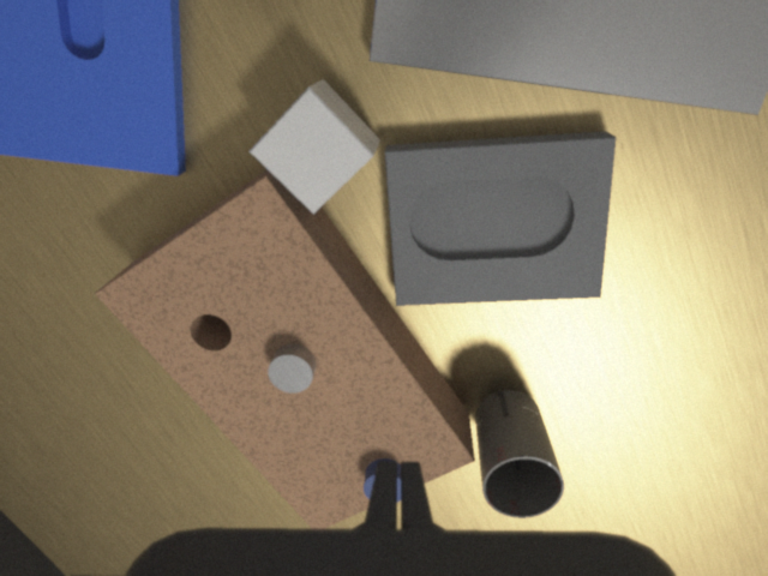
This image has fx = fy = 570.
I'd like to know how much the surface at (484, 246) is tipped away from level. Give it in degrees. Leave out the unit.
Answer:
0
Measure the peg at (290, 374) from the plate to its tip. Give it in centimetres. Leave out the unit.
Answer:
1.0
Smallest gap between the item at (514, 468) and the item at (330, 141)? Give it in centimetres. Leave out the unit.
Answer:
14.6
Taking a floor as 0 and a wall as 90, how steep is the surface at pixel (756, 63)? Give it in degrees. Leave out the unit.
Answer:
0
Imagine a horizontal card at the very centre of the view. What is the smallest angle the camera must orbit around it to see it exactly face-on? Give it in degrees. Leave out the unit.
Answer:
25
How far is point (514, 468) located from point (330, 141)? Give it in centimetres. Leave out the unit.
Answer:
20.4
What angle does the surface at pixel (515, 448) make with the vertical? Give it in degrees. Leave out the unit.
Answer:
1
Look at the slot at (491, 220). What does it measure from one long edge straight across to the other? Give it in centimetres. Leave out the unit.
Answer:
3.9
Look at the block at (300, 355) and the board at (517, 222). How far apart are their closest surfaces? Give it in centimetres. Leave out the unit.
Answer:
0.6
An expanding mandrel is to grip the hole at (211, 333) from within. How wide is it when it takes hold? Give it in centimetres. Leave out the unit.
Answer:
2.0
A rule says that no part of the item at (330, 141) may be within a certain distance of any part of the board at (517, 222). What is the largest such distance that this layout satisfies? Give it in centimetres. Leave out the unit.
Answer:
0.4
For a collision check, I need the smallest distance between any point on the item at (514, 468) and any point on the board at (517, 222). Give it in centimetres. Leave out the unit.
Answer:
6.2
